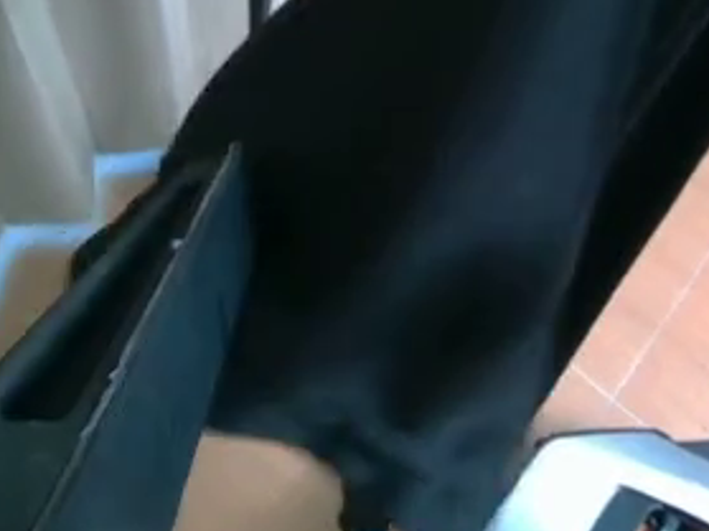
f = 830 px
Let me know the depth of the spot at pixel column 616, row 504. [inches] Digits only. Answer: 39.0
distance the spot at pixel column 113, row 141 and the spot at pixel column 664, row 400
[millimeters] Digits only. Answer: 984
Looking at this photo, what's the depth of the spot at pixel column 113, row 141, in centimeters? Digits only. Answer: 138.3
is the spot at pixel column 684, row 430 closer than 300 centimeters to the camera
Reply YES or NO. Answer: YES
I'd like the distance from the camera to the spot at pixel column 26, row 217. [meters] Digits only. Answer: 1.341
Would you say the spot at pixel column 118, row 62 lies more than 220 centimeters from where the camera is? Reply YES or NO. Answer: NO
